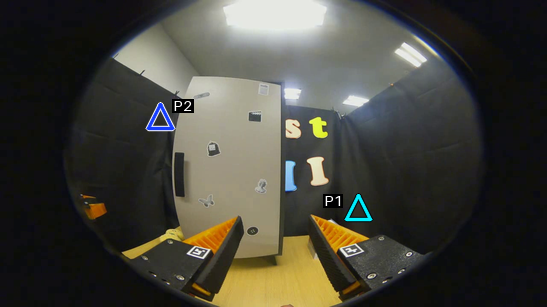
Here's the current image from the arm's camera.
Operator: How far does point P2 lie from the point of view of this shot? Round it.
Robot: 89 centimetres
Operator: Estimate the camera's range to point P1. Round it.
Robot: 91 centimetres
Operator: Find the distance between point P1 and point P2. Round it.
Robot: 196 centimetres
